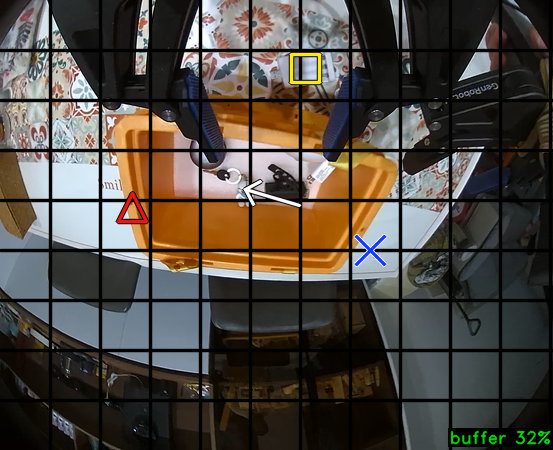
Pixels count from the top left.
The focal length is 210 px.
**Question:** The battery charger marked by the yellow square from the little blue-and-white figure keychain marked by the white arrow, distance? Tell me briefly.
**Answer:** roughly 20.5 cm

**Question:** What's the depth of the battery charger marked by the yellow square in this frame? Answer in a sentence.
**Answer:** I'd say 24.8 cm.

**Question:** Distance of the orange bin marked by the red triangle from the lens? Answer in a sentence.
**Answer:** The depth is 20.5 cm.

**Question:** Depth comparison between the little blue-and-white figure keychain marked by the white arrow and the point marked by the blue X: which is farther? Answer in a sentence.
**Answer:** The more distant is the point marked by the blue X.

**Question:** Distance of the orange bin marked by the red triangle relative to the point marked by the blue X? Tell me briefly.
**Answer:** Just about 55.0 cm.

